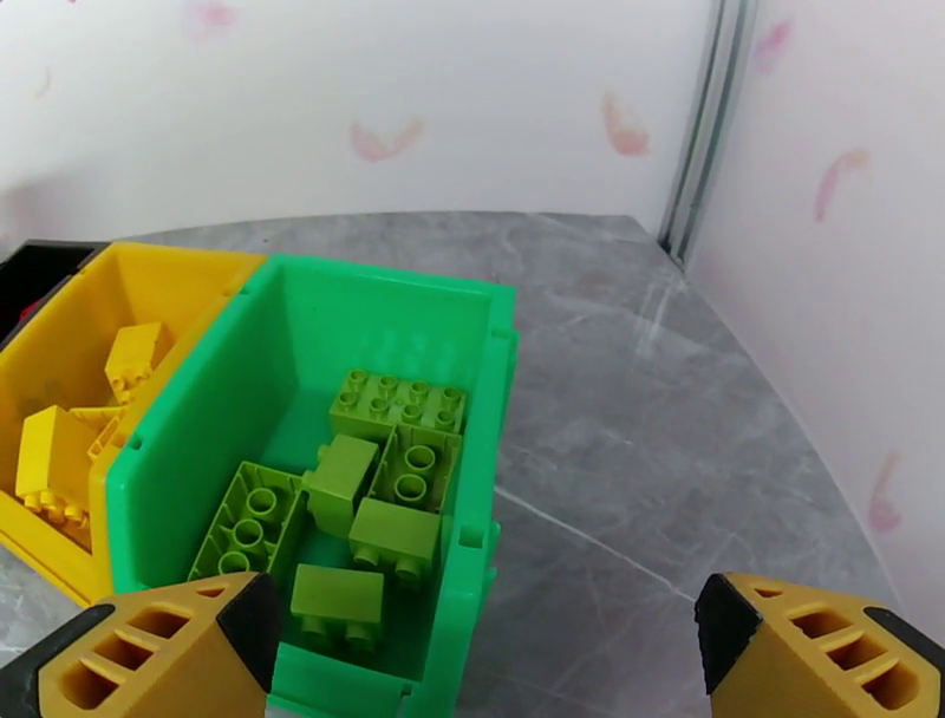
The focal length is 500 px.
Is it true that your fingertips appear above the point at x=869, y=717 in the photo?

yes

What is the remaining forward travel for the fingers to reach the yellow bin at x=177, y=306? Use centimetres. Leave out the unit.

16.8

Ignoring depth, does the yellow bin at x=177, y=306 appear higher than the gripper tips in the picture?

yes

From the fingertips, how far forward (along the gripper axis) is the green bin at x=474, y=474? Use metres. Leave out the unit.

0.054

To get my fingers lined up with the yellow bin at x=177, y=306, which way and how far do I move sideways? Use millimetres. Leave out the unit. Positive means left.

173

